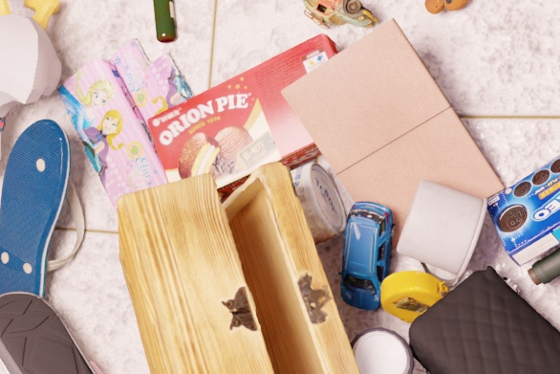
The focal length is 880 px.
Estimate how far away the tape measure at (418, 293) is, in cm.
89.4
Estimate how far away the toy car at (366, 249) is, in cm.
92.8
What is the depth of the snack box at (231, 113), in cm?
100.0
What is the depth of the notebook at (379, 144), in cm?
91.7
